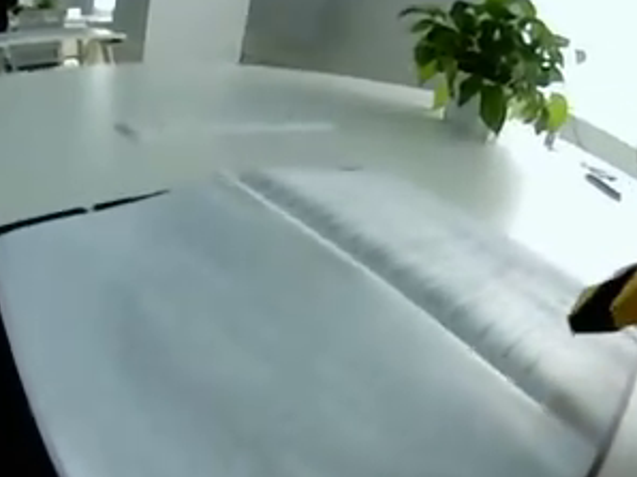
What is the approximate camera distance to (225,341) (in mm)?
187

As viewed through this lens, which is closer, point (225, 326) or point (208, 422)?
point (208, 422)

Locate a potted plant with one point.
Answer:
(494,48)

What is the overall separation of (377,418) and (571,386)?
0.395 feet

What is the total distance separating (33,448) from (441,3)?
3029 mm

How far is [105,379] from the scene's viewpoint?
153 millimetres

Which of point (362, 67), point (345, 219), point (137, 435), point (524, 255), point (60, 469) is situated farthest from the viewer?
point (362, 67)

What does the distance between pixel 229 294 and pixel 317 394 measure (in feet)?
0.237

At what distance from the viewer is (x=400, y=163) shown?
527 mm

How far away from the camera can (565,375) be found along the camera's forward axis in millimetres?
211

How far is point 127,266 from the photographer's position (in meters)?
0.220

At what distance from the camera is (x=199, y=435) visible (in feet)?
0.464

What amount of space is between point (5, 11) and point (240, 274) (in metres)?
4.649

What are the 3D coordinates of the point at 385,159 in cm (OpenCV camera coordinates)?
(8.0, -9.5, 52.7)

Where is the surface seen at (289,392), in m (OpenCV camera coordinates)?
(-0.011, 0.060, 0.168)

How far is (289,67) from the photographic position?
3433 millimetres

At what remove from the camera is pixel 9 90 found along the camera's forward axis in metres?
0.591
